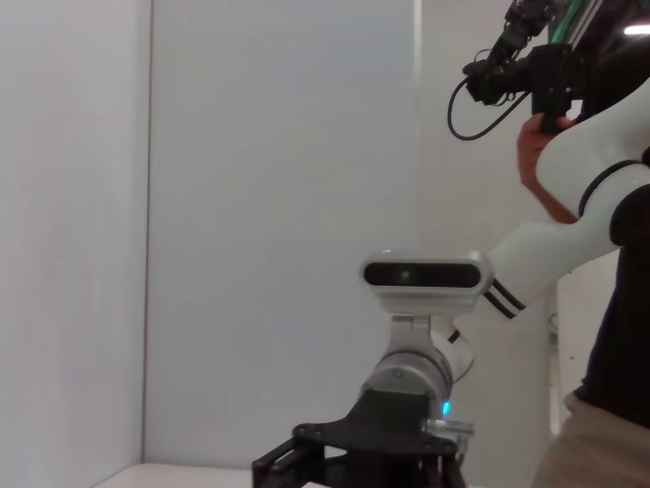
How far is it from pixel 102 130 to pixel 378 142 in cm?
34.4

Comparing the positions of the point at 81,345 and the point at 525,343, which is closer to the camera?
the point at 81,345

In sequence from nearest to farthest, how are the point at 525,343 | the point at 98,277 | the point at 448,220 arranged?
the point at 98,277 → the point at 448,220 → the point at 525,343

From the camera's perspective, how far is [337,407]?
81.6 cm

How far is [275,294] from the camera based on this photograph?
2.728 feet

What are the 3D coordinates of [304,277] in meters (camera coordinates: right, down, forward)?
(-0.019, 0.041, 0.824)

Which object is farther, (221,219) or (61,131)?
(221,219)

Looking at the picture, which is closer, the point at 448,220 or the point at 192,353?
the point at 192,353

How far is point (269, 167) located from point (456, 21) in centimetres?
110.2

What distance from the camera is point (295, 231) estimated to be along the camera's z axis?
0.83m

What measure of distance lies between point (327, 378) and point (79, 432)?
1.002 feet

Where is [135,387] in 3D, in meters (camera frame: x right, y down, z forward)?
(-0.242, 0.187, 0.826)

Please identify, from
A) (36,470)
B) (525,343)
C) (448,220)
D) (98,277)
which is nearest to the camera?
(36,470)

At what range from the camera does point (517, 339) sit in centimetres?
198.0

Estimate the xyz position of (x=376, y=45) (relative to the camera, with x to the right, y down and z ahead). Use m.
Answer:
(0.075, -0.262, 0.807)

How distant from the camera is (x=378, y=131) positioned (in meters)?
0.81

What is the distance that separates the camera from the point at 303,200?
824 mm

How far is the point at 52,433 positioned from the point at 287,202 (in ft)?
1.28

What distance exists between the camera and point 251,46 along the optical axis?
83.9cm

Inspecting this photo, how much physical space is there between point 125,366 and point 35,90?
1.168ft

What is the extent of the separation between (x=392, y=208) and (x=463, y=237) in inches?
36.84

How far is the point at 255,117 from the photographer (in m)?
0.84

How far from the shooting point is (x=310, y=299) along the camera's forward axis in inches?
32.39
